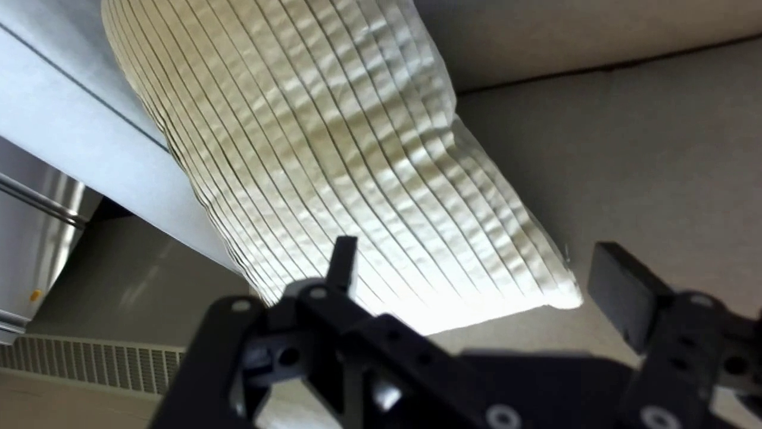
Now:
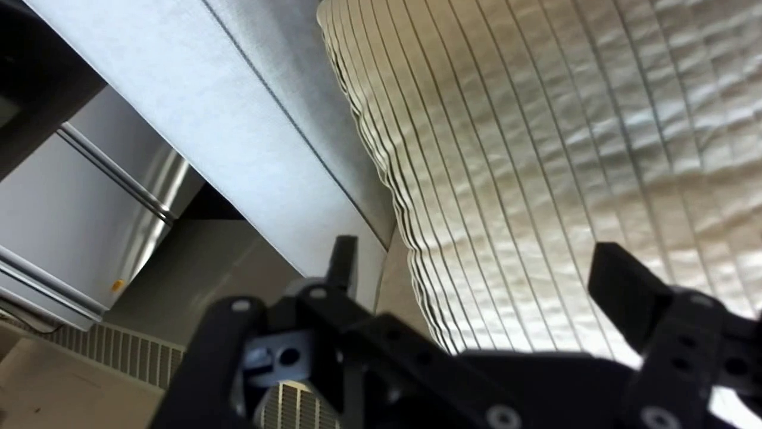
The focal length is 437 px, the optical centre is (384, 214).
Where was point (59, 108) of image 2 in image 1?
out of view
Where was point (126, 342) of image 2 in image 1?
[58, 349]
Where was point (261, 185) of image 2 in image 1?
[120, 175]
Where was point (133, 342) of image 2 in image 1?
[65, 347]
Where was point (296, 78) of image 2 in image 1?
[110, 75]
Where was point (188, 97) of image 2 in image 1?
[18, 105]
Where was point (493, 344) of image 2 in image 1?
[276, 272]
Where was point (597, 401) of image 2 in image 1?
on the gripper
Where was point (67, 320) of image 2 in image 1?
out of view
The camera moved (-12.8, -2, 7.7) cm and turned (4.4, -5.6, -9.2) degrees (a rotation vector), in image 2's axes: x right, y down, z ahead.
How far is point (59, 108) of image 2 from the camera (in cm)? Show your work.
In image 1: out of view, so can't triangulate
Depth ~ 104.7 cm
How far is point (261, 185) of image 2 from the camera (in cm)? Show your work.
In image 1: (120, 175)
Lens distortion: small
With the camera's turn undone = (120, 175) rotated by (-4.4, 5.6, 9.2) degrees = (183, 174)
Disparity in x = 183 - 261 = -78 px
Pixels from centre = 183 - 384 = -201 px
Depth = (focal length * move right - pixels from centre * move ahead) / disparity = (437 * (-12.8) - (-201) * 7.7) / (-78) = (-5593.6 - (-1547.7)) / (-78) = -4045.9 / (-78) = 51.9 cm
